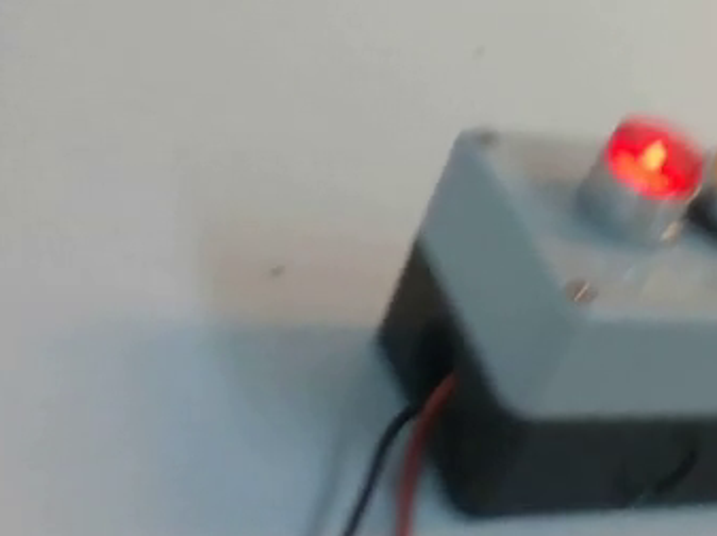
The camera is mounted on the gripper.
Input: In this picture, how far from the camera is pixel [367, 413]?
Output: It's 33.8 centimetres away.
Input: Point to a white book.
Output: I don't see a white book.
Input: I'd like to know which is nearer the camera: the lit button or pixel [196, 60].
Output: Should be the lit button.
